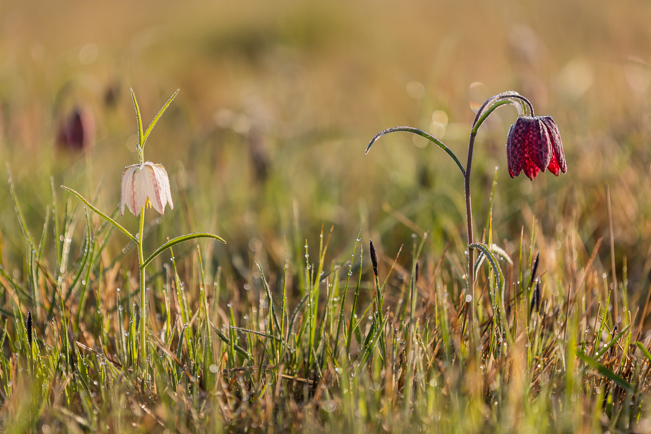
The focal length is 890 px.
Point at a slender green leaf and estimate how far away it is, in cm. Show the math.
Pixel: (179, 241)
Opposite edges: (140, 267), (221, 237)
Apparent size = √((221 − 140)² + (267 − 237)²) = 86 px
Actual size ≈ 4.8 cm
Distance = focal length × actual size ÷ apparent size = 890 × 4.8 ÷ 86 = 49.7 cm
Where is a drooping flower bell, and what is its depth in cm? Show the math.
Pixel: (534, 147)
Opposite edges: (527, 116), (543, 171)
Apparent size = √((543 − 527)² + (171 − 116)²) = 57 px
Actual size ≈ 3.4 cm
Distance = focal length × actual size ÷ apparent size = 890 × 3.4 ÷ 57 = 53.1 cm
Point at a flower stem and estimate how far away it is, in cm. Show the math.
Pixel: (469, 224)
Opposite edges: (471, 133), (473, 333)
Apparent size = √((473 − 471)² + (333 − 133)²) = 200 px
Actual size ≈ 12.0 cm
Distance = focal length × actual size ÷ apparent size = 890 × 12.0 ÷ 200 = 53.4 cm
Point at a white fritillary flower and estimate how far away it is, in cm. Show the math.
Pixel: (145, 188)
Opposite edges: (120, 198), (168, 178)
Apparent size = √((168 − 120)² + (198 − 178)²) = 52 px
Actual size ≈ 3.0 cm
Distance = focal length × actual size ÷ apparent size = 890 × 3.0 ÷ 52 = 51.3 cm
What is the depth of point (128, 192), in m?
0.503
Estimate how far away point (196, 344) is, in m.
0.526
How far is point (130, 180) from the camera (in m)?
0.503
